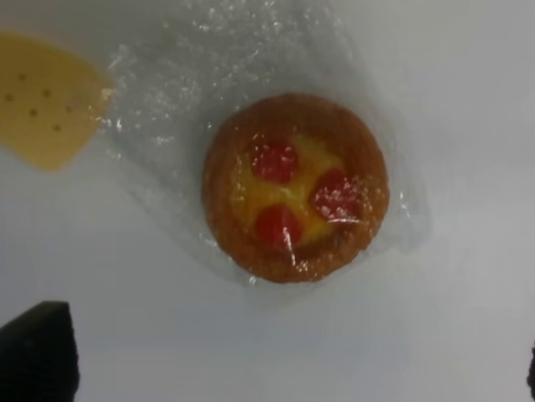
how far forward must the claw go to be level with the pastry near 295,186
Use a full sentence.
The approach depth from the fingertips to the pastry near 295,186 is about 0.097 metres.

